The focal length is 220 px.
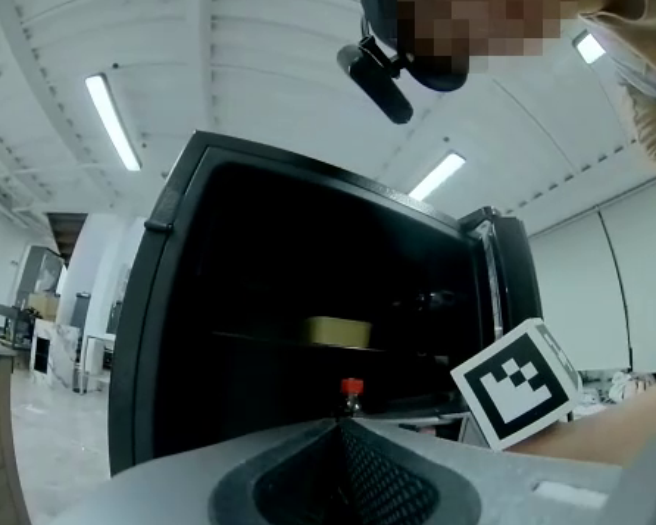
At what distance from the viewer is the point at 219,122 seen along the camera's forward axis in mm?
1978

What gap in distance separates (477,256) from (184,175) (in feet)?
1.12

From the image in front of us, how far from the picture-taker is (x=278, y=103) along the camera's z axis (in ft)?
5.97

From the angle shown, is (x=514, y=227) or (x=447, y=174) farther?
(x=447, y=174)

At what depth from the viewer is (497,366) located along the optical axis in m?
0.11

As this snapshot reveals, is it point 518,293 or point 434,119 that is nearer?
point 518,293

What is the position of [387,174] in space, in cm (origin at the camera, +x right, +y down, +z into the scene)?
(66.4, -102.3, 246.7)

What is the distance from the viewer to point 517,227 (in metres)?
0.24

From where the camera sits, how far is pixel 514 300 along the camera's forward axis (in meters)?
0.21

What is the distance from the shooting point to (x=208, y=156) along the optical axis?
0.602 feet

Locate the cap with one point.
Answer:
(350, 387)

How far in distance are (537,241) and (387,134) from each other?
2.46m

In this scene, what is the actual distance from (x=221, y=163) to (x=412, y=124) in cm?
225.2

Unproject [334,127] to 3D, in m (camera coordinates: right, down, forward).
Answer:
(0.054, -1.299, 2.023)

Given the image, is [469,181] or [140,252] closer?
[140,252]

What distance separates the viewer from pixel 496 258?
0.25 m

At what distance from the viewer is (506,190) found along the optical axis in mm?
2324

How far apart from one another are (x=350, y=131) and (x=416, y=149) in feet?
2.23
